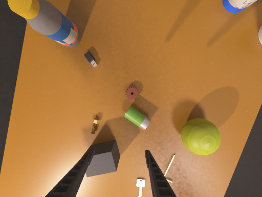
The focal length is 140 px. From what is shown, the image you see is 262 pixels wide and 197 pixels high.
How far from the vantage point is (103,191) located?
0.32m

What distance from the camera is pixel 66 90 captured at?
29.5 centimetres

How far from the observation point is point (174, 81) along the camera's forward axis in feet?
0.92

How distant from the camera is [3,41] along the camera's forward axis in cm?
51.9

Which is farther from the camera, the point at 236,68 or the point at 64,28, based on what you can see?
the point at 236,68

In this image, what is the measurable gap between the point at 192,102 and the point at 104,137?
20.3 centimetres

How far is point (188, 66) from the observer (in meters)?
0.28

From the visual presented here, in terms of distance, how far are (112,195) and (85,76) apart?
28.1 cm

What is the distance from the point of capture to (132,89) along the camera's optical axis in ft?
0.90

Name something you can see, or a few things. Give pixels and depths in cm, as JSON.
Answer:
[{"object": "battery", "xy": [137, 118], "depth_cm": 26.7}, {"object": "bolt", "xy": [95, 124], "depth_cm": 29.0}, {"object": "gear", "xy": [131, 95], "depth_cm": 27.7}, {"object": "hex key", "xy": [168, 168], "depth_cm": 29.8}, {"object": "block", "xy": [104, 158], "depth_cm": 25.0}, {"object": "ball", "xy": [200, 136], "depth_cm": 22.7}]

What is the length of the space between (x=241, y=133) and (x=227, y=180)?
0.11 meters

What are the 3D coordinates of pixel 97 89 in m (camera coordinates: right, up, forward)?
(-0.071, 0.020, 0.291)

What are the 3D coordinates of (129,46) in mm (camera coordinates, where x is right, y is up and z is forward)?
(-3, 105, 278)

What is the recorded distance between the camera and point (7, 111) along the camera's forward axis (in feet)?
2.04

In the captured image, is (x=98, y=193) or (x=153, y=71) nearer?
(x=153, y=71)

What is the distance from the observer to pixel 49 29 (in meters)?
0.20

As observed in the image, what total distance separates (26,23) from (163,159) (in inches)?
29.69

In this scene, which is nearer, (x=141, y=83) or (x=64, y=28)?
(x=64, y=28)
